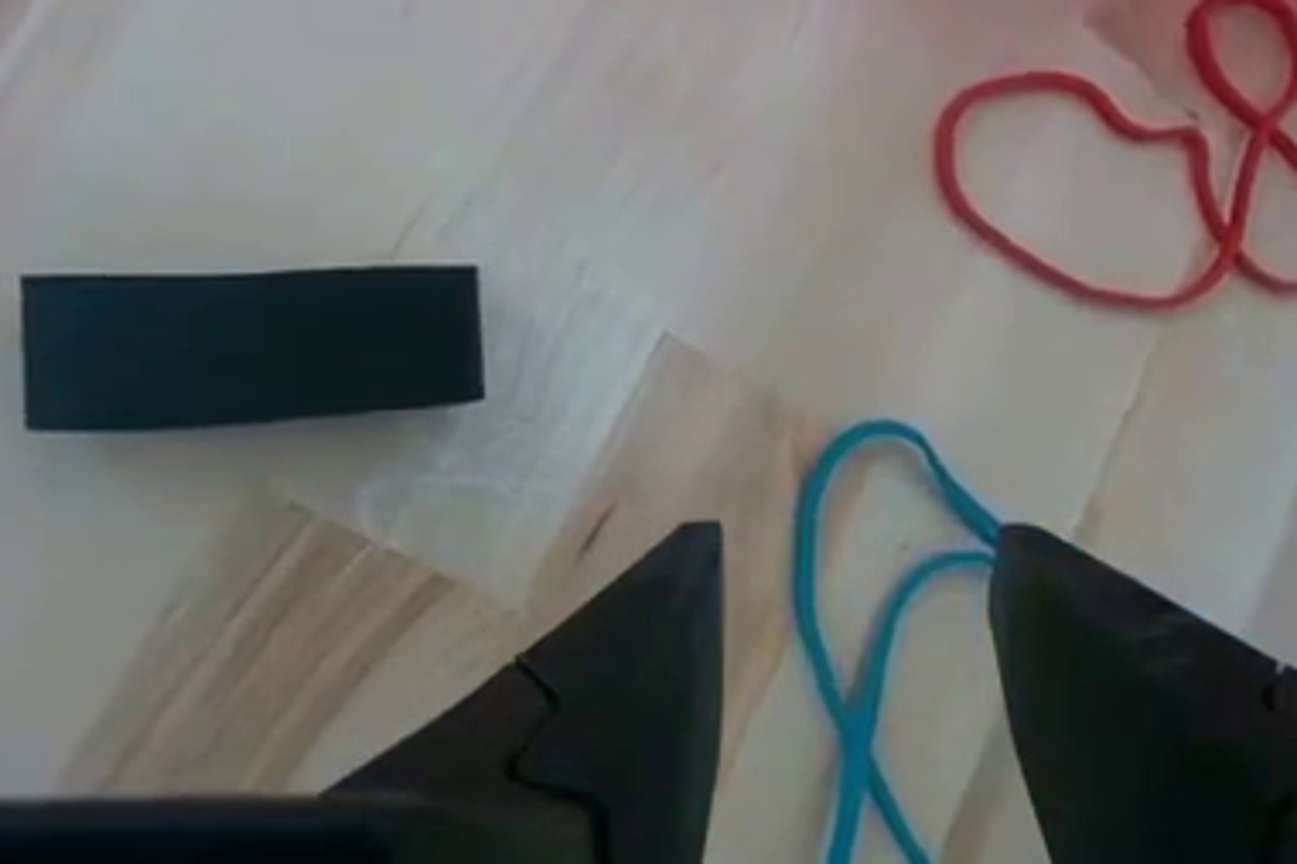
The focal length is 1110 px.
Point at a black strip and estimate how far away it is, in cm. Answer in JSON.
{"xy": [158, 350], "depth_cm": 13.4}
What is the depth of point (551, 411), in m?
0.17
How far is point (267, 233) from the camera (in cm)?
15.5
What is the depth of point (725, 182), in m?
0.18
